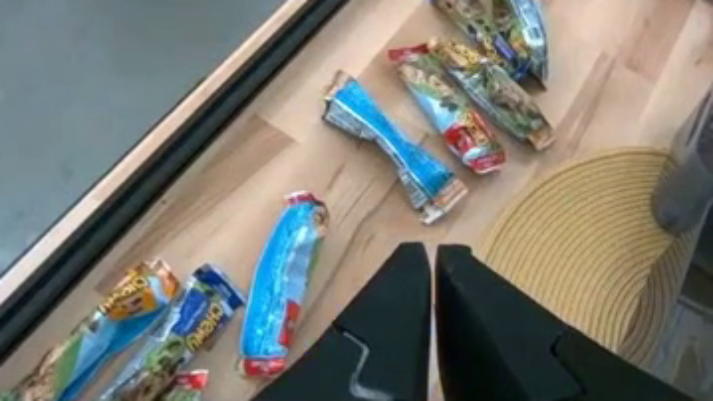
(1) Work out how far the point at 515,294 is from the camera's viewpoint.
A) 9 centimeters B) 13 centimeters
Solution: A)
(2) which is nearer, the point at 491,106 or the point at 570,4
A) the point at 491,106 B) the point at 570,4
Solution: A)
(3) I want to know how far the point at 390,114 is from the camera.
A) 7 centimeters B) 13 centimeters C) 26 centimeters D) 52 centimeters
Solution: D)
